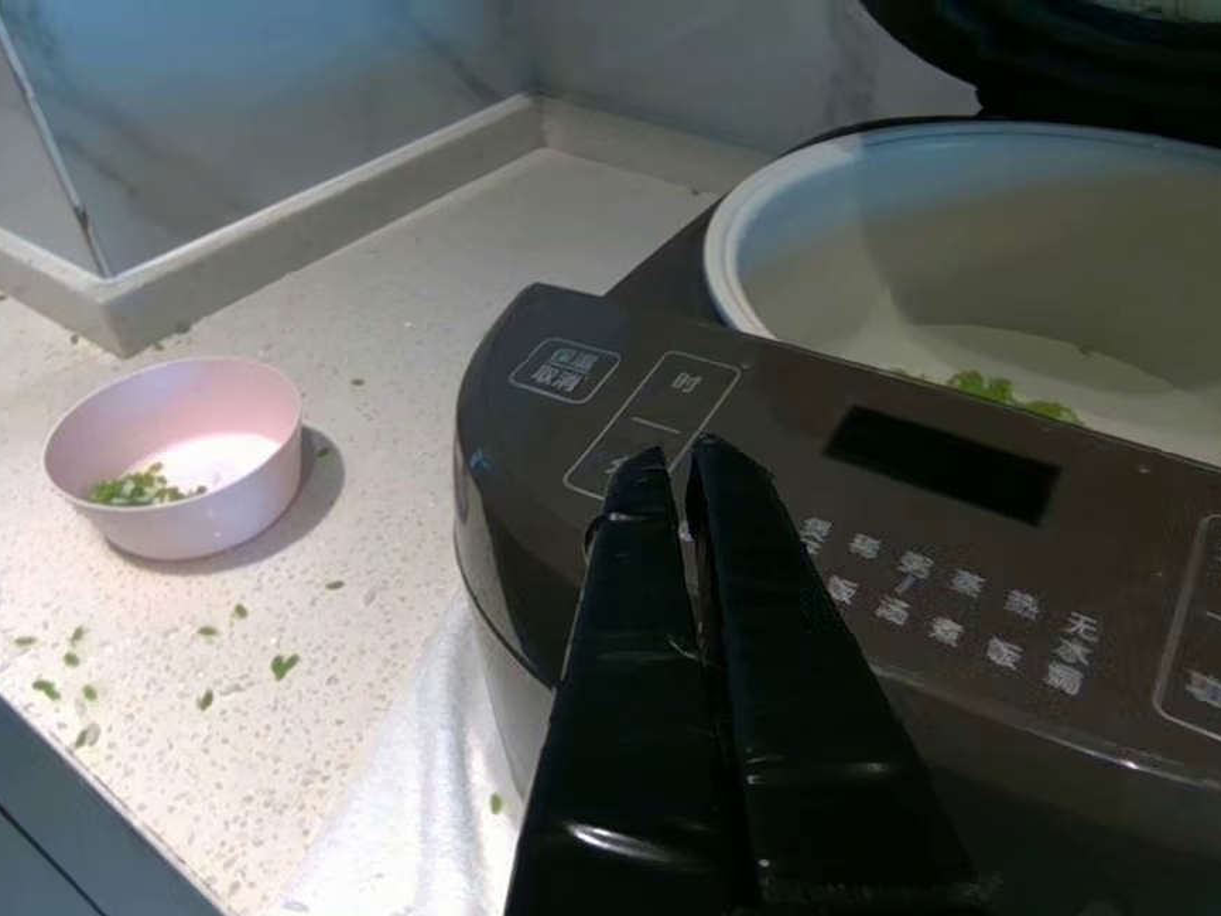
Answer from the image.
how wide would u say the bowl near <201, 414> is

About 12.1 cm.

Which is farther from the spot the photo was taken from, the rice cooker near <1105, 362> or the white towel near <396, 892>?

The rice cooker.

Taking depth into account, what's the distance between the bowl near <201, 414> and the rice cooker near <1105, 362>?

About 45.2 cm.

